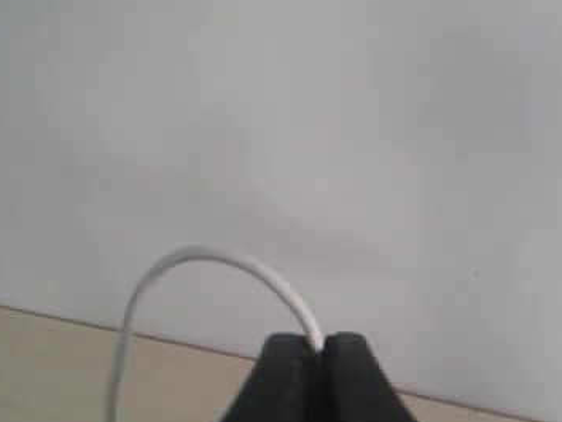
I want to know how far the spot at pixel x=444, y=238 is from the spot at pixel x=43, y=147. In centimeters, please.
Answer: 32 centimeters
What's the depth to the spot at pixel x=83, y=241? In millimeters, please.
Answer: 705 millimeters
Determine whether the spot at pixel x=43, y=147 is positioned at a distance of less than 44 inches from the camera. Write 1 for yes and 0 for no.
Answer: 1
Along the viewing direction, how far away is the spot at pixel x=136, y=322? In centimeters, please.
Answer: 77 centimeters
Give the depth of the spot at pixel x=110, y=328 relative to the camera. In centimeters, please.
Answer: 80 centimeters
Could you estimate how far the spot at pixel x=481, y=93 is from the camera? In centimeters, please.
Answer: 45 centimeters
